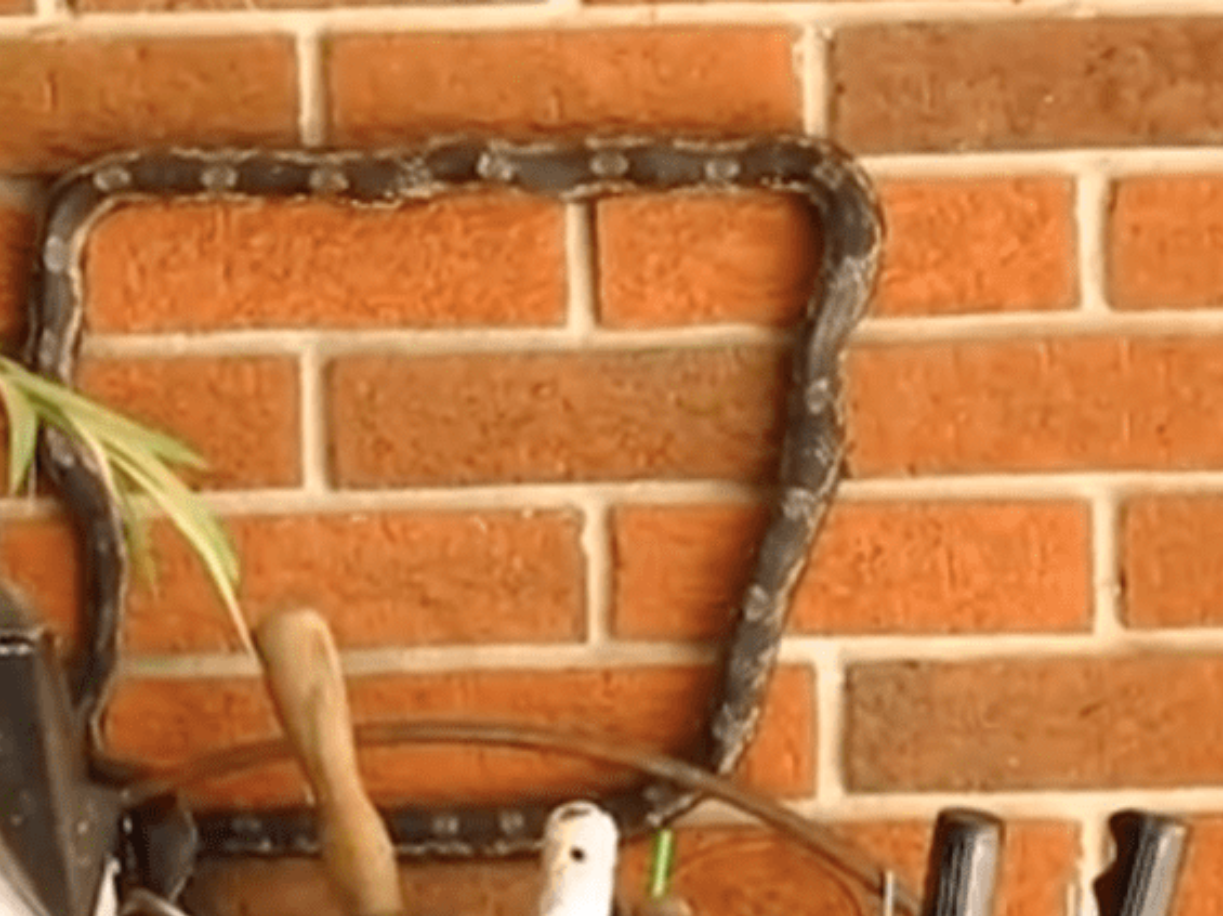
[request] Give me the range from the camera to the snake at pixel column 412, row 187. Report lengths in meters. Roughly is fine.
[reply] About 1.9 m.
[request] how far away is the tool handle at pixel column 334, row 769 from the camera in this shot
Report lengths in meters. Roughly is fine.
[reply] About 1.8 m.
